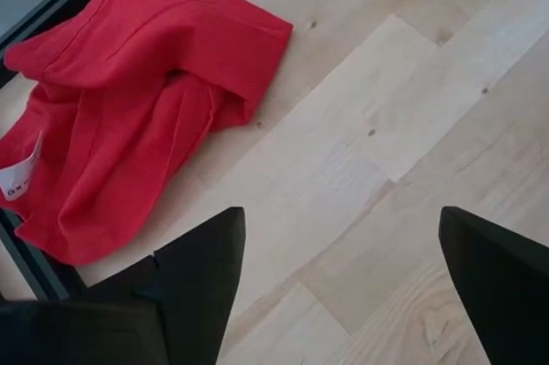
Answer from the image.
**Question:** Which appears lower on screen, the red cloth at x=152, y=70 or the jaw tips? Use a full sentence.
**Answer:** In the camera image, the jaw tips appear lower than the red cloth at x=152, y=70.

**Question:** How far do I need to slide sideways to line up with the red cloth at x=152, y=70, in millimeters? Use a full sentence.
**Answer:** The lateral offset of the red cloth at x=152, y=70 from the gripper fingertips is 122 millimeters to the left.

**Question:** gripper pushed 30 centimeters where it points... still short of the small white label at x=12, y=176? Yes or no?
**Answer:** No.

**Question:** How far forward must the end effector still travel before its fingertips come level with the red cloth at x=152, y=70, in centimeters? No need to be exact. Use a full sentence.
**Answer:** In the pointing direction, the distance still to close between the jaws and the red cloth at x=152, y=70 is 17 centimeters.

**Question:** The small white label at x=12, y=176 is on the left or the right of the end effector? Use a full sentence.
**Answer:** Compared with the jaws, the small white label at x=12, y=176 is off to the left.

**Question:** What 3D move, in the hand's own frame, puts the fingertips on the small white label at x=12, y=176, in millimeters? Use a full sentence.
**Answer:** The hand-frame displacement from the fingertips to the small white label at x=12, y=176 is 221 millimeters to the left, 42 millimeters down and 142 millimeters forward.

